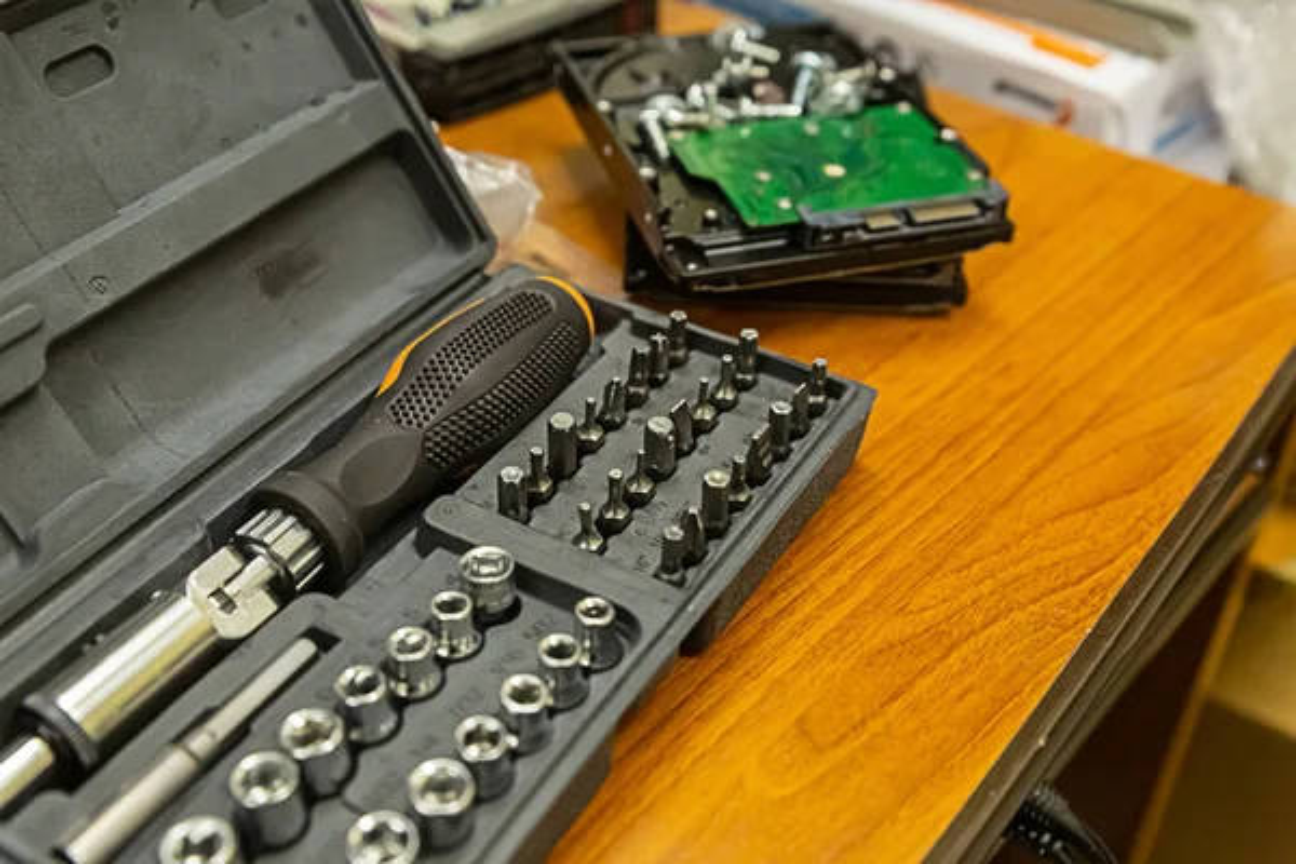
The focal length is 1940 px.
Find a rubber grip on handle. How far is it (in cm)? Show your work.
Position in the image: (439, 415)
Edge pixels: (309, 523), (577, 294)
Apparent size = √((577 - 309)² + (523 - 294)²) = 353 px
Real size ≈ 9.7 cm
Distance from the camera = focal length · real size / apparent size = 1940 · 9.7 / 353 = 53.3 cm
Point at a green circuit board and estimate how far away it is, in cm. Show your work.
Position in the image: (828, 163)
Edge pixels: (681, 165), (973, 163)
Apparent size = √((973 - 681)² + (165 - 163)²) = 292 px
Real size ≈ 9.7 cm
Distance from the camera = focal length · real size / apparent size = 1940 · 9.7 / 292 = 64.4 cm
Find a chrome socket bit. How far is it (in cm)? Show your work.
Position in the image: (268, 800)
Edge pixels: (260, 752), (279, 847)
Apparent size = √((279 - 260)² + (847 - 752)²) = 97 px
Real size ≈ 2.2 cm
Distance from the camera = focal length · real size / apparent size = 1940 · 2.2 / 97 = 44.0 cm
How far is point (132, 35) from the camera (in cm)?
53.0
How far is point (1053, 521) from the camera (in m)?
0.558
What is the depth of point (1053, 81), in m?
0.807
